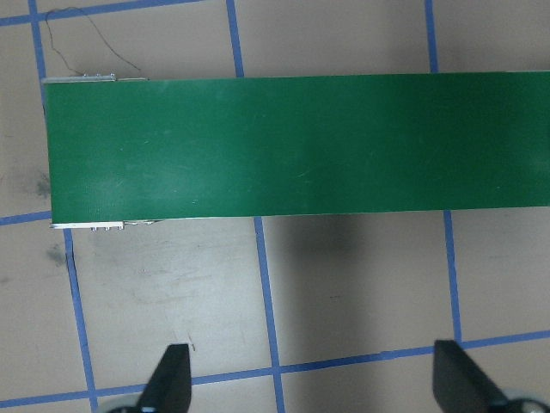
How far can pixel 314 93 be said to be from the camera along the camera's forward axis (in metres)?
0.437

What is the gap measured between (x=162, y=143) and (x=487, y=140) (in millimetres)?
358

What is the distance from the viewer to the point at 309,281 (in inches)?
20.27

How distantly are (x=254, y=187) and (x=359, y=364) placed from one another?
27.8 centimetres

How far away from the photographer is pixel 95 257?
1.668ft

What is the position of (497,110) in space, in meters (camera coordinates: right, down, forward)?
(0.242, -0.105, 0.439)

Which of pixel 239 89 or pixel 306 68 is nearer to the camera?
pixel 239 89

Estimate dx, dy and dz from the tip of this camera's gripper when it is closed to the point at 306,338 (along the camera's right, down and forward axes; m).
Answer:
(0.024, 0.115, 0.359)

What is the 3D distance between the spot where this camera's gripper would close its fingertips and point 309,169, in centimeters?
29.7

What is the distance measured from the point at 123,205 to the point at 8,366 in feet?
0.952

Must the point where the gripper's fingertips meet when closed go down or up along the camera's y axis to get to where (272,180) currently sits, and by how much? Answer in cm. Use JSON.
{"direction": "up", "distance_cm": 8.7}

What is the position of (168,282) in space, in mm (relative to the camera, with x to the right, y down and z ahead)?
(-142, 99, 512)

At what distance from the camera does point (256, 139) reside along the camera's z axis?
43.7 cm

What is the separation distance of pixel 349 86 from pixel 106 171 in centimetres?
28.1

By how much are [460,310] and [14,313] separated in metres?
0.580

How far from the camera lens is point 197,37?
494 mm

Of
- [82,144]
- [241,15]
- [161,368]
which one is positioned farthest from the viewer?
[241,15]

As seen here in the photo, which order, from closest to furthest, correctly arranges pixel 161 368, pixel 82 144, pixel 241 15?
pixel 161 368
pixel 82 144
pixel 241 15

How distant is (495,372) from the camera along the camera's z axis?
527mm

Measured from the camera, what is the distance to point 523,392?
52.8 centimetres

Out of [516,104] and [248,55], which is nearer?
[516,104]

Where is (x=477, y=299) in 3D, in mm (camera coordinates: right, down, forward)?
(260, 123, 520)

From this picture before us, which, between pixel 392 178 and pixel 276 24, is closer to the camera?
pixel 392 178

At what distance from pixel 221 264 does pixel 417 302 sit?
26.0cm

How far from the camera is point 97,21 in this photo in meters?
0.491

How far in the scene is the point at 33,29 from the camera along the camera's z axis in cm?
49.1

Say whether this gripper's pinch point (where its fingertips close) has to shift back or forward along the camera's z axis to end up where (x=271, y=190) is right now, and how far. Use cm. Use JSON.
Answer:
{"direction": "forward", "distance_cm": 27.8}
